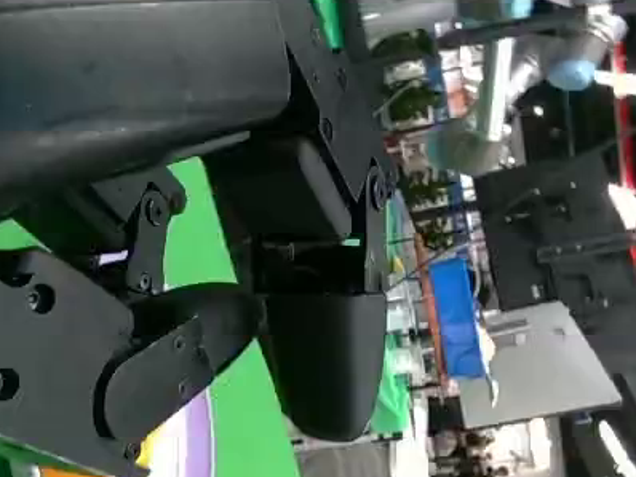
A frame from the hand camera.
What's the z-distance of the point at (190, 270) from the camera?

1.7 feet from the camera.

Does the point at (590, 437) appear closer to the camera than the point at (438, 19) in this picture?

No.

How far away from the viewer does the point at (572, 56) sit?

It's roughly 5.6 feet from the lens.

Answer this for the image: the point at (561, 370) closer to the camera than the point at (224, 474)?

No.

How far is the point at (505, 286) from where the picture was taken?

Close to 7.6 feet.

